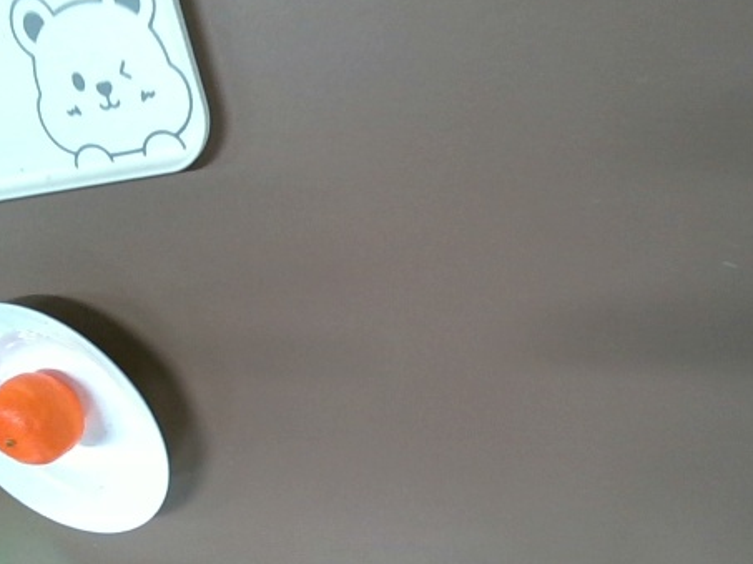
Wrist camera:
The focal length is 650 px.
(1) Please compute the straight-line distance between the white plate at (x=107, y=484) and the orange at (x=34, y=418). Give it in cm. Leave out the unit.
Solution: 10.2
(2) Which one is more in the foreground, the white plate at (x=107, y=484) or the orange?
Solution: orange
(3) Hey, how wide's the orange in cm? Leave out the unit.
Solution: 7.2
